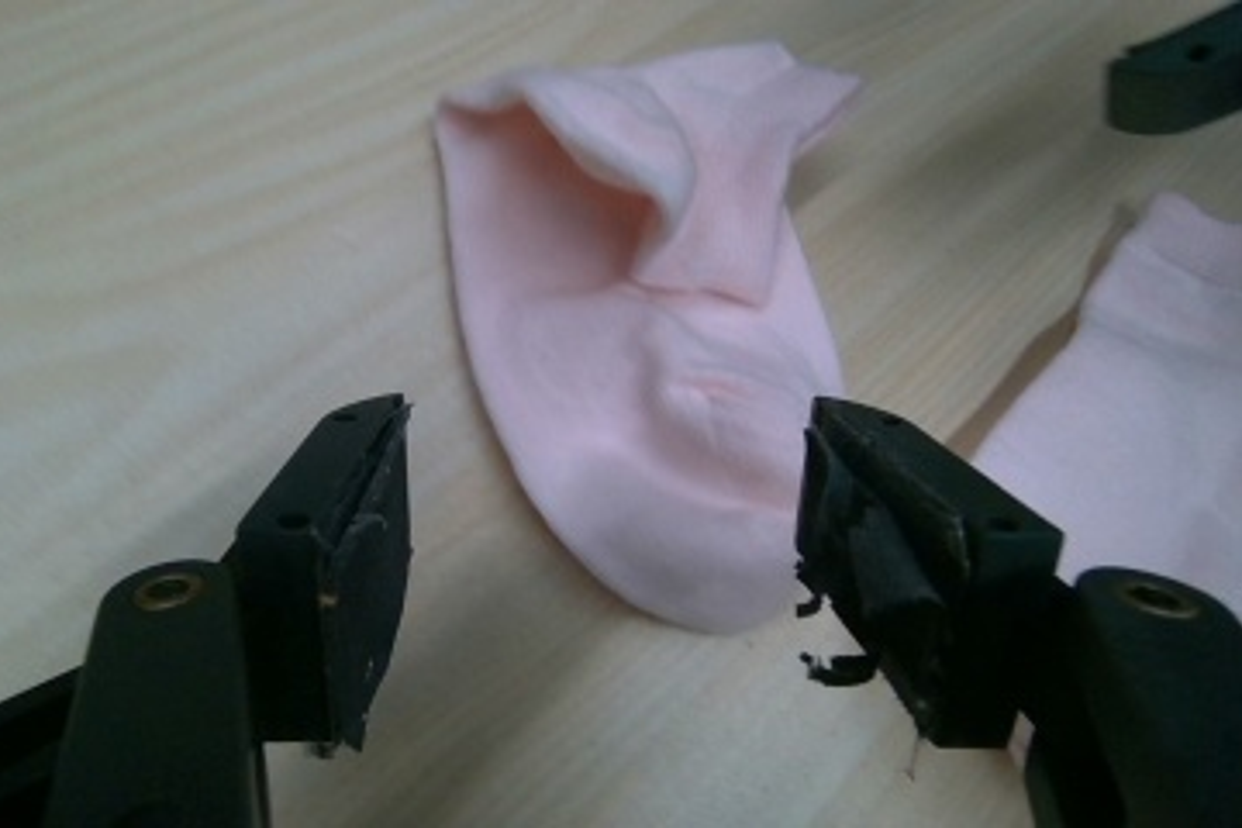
Splitting the picture with one vertical line so the pink sock located at (1129, 446) and the small pale-pink ribbed cotton sock located at (650, 350) land on different sides, which side gets the small pale-pink ribbed cotton sock located at (650, 350): left or right? -> left
After img = np.flipud(img), which side of the small pale-pink ribbed cotton sock located at (650, 350) is the pink sock located at (1129, 446) on, left or right? -> right
